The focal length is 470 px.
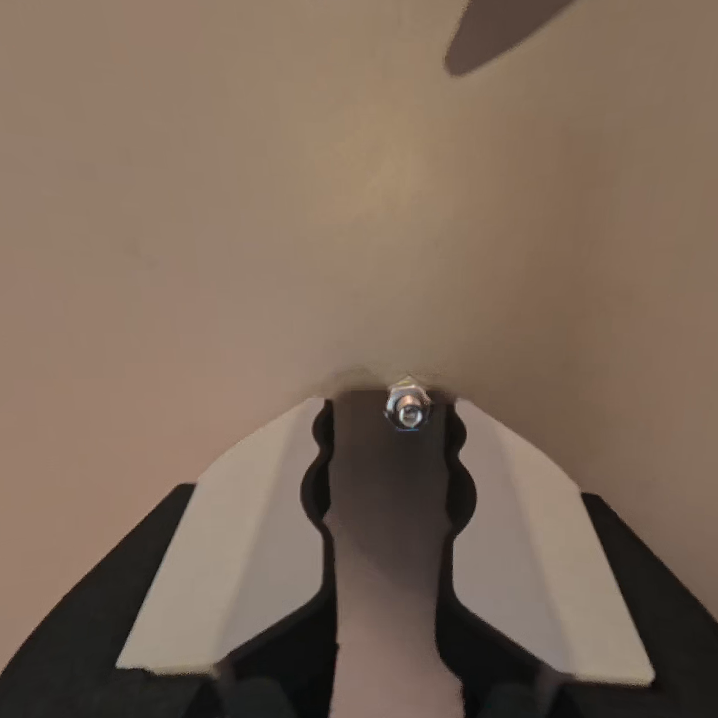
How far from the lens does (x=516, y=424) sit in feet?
0.524

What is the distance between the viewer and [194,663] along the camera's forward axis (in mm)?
58

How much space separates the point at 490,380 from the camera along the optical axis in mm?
159

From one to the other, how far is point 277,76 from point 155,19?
0.036 metres

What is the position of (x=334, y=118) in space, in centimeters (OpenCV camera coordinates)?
(-0.6, -6.9, 15.5)

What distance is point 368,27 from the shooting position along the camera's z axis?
152 millimetres

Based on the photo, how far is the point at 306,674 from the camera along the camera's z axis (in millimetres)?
68

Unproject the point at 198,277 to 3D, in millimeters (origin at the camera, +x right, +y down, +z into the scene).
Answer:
(-50, -24, 161)

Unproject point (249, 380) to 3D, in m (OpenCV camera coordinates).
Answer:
(-0.036, 0.008, 0.163)

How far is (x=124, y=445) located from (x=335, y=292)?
0.090 metres

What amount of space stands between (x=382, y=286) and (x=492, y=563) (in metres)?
0.104

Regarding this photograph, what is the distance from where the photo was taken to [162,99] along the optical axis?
157 mm

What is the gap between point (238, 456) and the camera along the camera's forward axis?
0.101m

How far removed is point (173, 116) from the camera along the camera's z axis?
0.158 m

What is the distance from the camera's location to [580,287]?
0.155 metres
